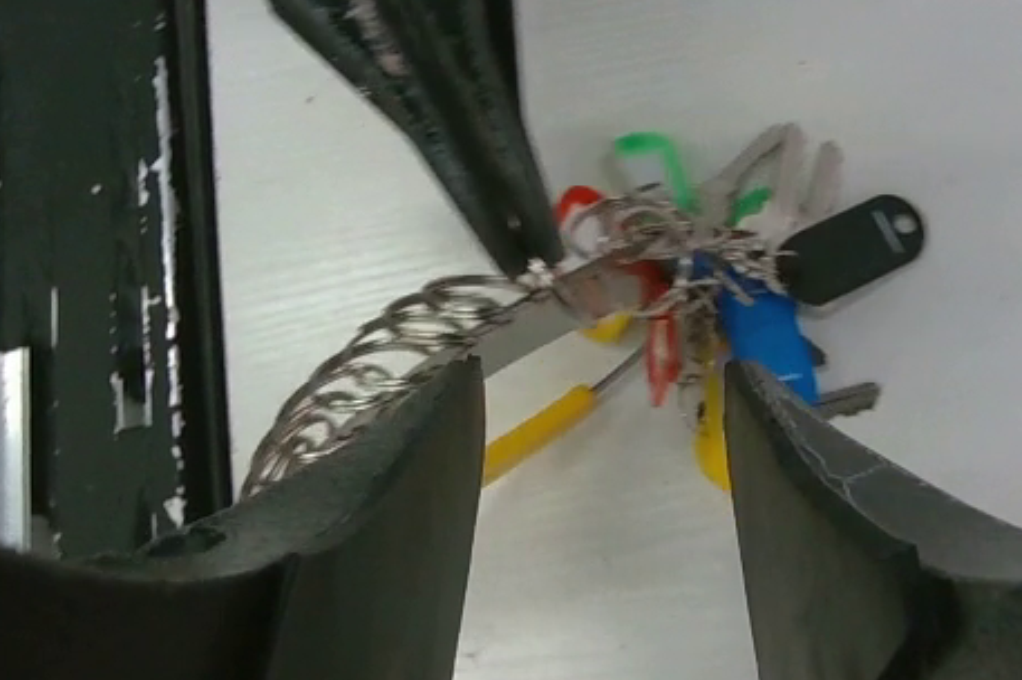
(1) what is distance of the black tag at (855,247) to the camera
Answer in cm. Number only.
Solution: 25.0
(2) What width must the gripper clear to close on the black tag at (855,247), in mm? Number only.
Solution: 21
